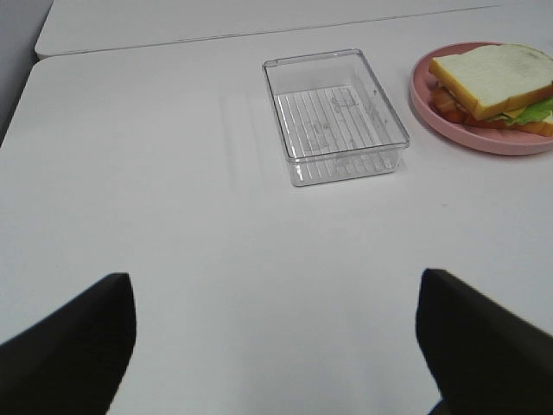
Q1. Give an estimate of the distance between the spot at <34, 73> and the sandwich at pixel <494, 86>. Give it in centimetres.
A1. 63.7 centimetres

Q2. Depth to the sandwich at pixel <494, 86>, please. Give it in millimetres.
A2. 487 millimetres

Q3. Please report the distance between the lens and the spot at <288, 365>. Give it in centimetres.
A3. 35.0 centimetres

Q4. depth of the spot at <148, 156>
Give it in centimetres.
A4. 52.1 centimetres

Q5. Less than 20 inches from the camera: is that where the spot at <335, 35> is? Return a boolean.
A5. False

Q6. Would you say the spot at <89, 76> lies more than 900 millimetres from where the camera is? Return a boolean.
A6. False

